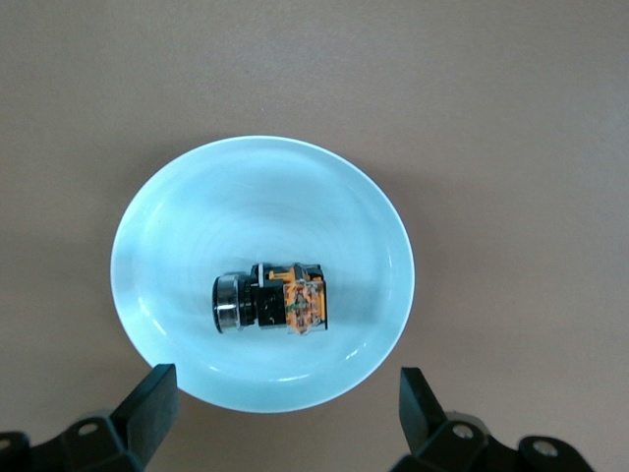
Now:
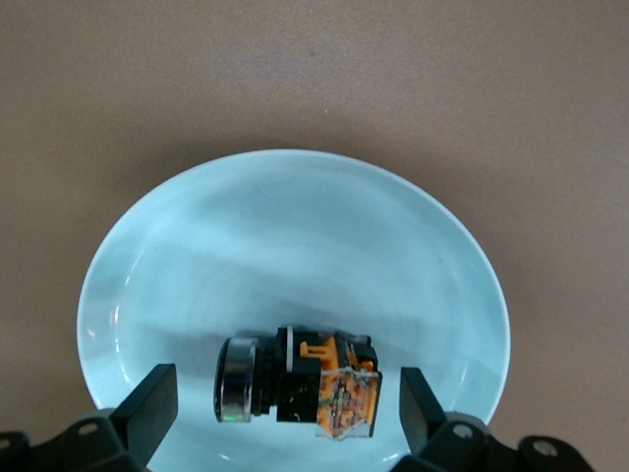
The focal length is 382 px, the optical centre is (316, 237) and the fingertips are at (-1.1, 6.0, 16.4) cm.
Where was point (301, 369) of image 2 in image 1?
[270, 284]
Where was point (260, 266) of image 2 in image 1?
[235, 223]
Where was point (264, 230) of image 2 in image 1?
[234, 197]
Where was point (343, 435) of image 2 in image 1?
[307, 330]
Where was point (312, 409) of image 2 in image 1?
[281, 313]
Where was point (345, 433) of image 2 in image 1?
[308, 329]
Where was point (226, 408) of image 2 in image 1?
[223, 321]
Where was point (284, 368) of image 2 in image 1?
[258, 285]
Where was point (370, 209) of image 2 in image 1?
[305, 173]
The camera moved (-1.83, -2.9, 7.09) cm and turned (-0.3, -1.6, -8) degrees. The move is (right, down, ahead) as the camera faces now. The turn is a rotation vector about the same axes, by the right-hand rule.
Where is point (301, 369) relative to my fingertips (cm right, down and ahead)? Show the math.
Same point in image 1: (270, 284)
Lens distortion: small
With the camera's turn undone = (270, 284) rotated by (0.3, 1.6, 8) degrees = (275, 276)
Shift in y = 276 - 369 = -93 px
Pixels from centre = 276 - 237 = 39 px
Depth = (focal length * move down - pixels from centre * move ahead) / shift = (382 * (-2.9) - 39 * 7.09) / (-93) = (-1107.8 - 276.51) / (-93) = -1384.31 / (-93) = 14.9 cm
Right of the camera = (x - centre x) * depth / focal length = (301 - 316) * 14.9 / 382 = -0.6 cm
Down from the camera = (y - centre y) * depth / focal length = (369 - 237) * 14.9 / 382 = 5.1 cm
Offset = (right, down, depth) - fingertips = (-0.6, 5.1, 14.9) - (-1.1, 6.0, 16.4) = (0.5, -0.9, -1.5) cm
If I closed now, would that point be between the fingertips? yes
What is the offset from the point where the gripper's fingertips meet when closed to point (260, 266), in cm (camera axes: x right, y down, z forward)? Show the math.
Same point in image 1: (235, 223)
Lens distortion: small
With the camera's turn undone = (235, 223) rotated by (0.3, 1.6, 8) degrees = (249, 211)
Shift in y = 211 - 266 = -55 px
Pixels from centre = 211 - 237 = -26 px
Depth = (focal length * move down - pixels from centre * move ahead) / shift = (382 * (-2.9) - (-26) * 7.09) / (-55) = (-1107.8 - (-184.34)) / (-55) = -923.46 / (-55) = 16.8 cm
Right of the camera = (x - centre x) * depth / focal length = (260 - 316) * 16.8 / 382 = -2.5 cm
Down from the camera = (y - centre y) * depth / focal length = (266 - 237) * 16.8 / 382 = 1.3 cm
Offset = (right, down, depth) - fingertips = (-2.5, 1.3, 16.8) - (-1.1, 6.0, 16.4) = (-1.4, -4.7, 0.4) cm
If I closed now, would that point be between the fingertips? no
